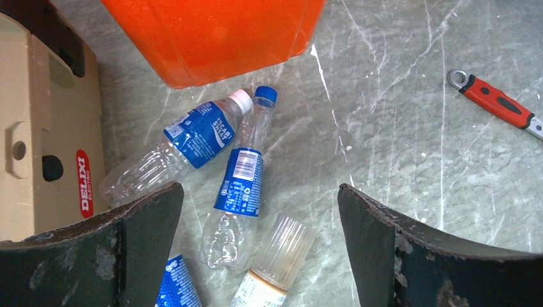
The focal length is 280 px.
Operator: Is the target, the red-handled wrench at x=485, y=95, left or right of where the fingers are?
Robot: Easy: right.
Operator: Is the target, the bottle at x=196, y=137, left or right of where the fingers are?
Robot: Easy: left.
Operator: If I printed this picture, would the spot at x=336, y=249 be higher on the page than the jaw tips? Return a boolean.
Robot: False.
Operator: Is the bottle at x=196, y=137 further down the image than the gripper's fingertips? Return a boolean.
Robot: False.
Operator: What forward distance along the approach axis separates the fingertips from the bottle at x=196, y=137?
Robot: Something like 14.3 cm.
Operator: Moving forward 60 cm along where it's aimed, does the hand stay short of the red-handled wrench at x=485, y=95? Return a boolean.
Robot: False
